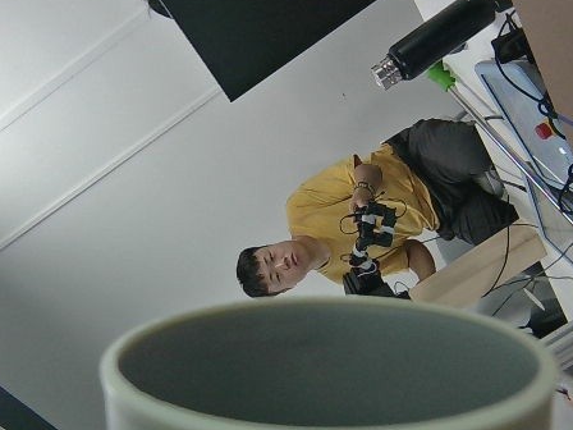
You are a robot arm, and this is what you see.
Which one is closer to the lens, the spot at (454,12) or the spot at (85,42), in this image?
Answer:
spot at (454,12)
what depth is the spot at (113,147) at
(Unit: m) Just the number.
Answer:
2.67
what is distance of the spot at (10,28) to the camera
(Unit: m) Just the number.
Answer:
2.42
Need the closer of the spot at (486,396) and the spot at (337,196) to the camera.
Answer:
spot at (486,396)
